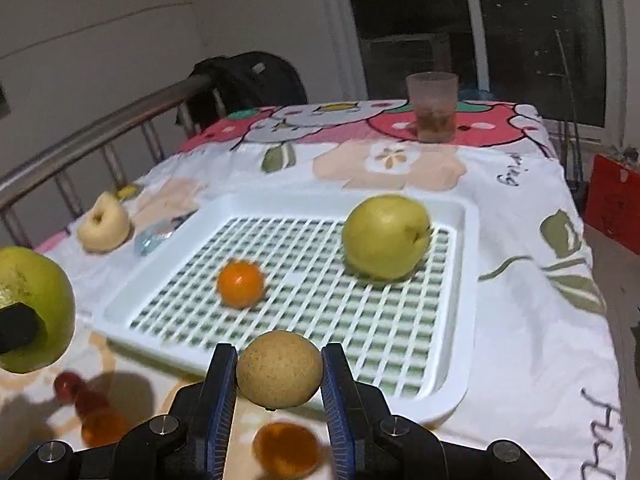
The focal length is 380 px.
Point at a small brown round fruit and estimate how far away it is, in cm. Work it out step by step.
Location: (278, 372)
Endpoints: (279, 330), (279, 408)
Size in the image = 408 - 330 = 78 px
Actual size ~ 2.4 cm
Depth = focal length * actual size / size in the image = 380 * 2.4 / 78 = 11.7 cm
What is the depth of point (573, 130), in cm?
137.2
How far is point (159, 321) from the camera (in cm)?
33.2
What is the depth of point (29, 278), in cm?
14.9
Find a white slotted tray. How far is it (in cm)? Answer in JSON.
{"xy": [407, 334], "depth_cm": 25.5}
